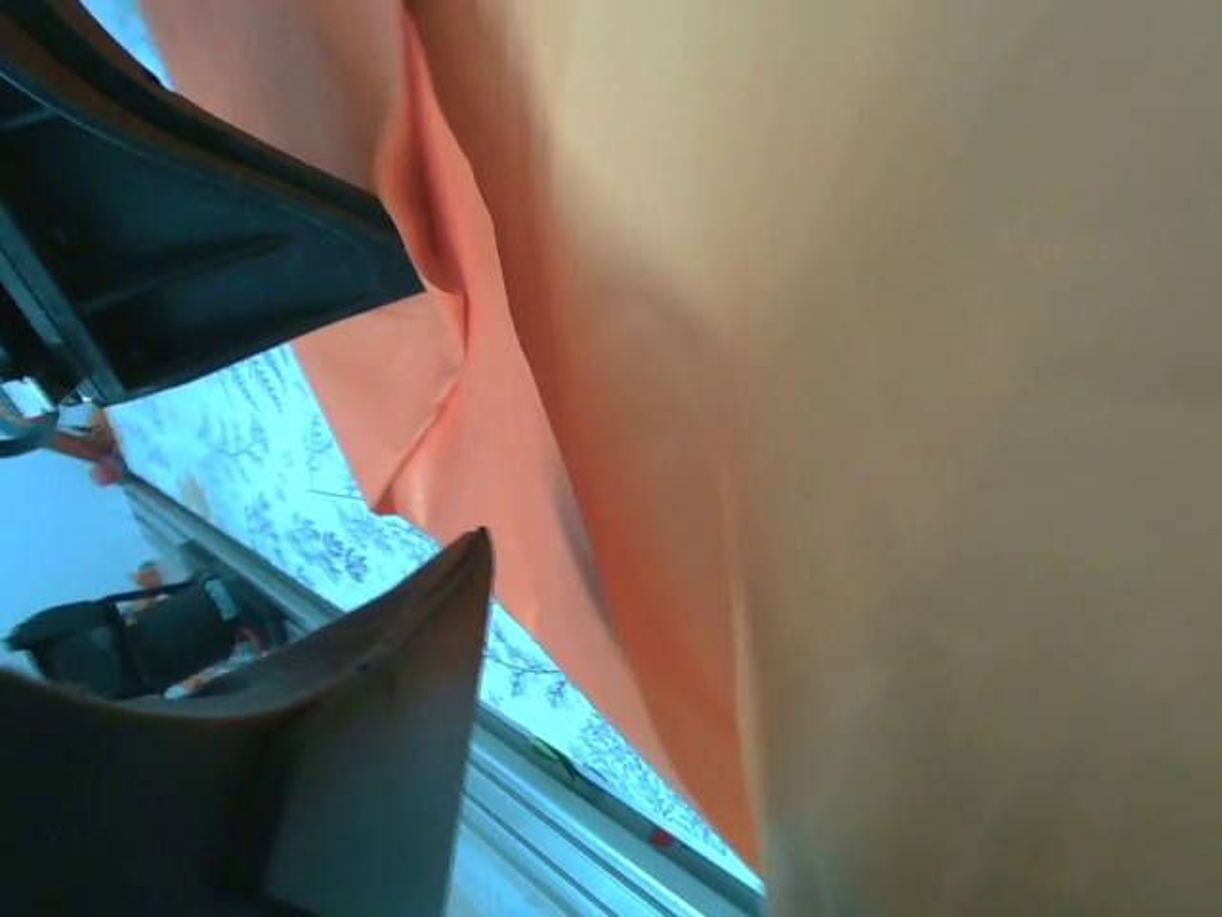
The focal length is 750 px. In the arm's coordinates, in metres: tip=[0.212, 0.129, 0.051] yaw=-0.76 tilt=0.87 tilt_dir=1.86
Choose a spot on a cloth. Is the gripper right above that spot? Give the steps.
Cloth: pixel (854, 277)
Spot straight below the gripper: (725, 487)
Offset right in the image ≈ 0.025 m
Offset up in the image ≈ 0.053 m
Image right, in the arm's axes = (cos(yaw), sin(yaw)) = (cos(-0.76), sin(-0.76)) = (0.725, -0.689)
Image up, in the arm's axes = (-sin(yaw), cos(yaw)) = (0.689, 0.725)
Move = offset right × image right + offset up × image up = 0.025 × (0.725, -0.689) + 0.053 × (0.689, 0.725) = (0.055, 0.021) m
Target = tip + move = (0.212, 0.129) + (0.055, 0.021) = (0.267, 0.150) m
Length of the move = √(0.055² + 0.021²) = 0.059 m
Lined up (within 0.02 m)? 0.059 ≥ 0.02, so no
